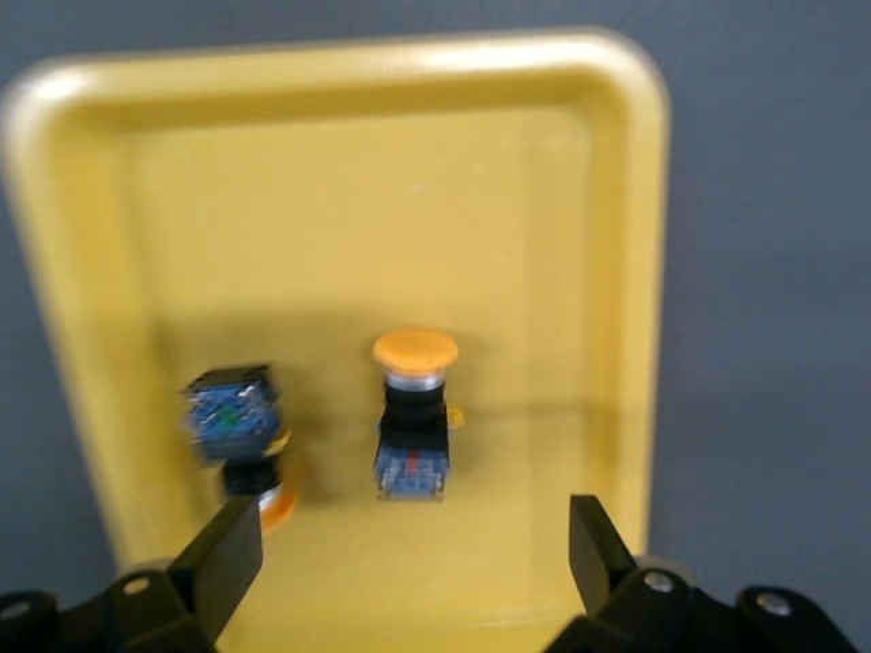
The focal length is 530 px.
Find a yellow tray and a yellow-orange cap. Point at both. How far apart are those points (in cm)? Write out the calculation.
Yellow tray: pixel (279, 204), depth ≈ 24.4 cm
Yellow-orange cap: pixel (413, 353), depth ≈ 24.1 cm
Offset in the image plane ≈ 9.3 cm
Depth offset = 24.4 − 24.1 = 0.3 cm
Straight-line distance = √(offset in the image plane² + depth offset²) = √(9.3² + 0.3²) = 9.3 cm
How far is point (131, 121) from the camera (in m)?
0.221
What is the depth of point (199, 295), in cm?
25.6
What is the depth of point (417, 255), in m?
0.254
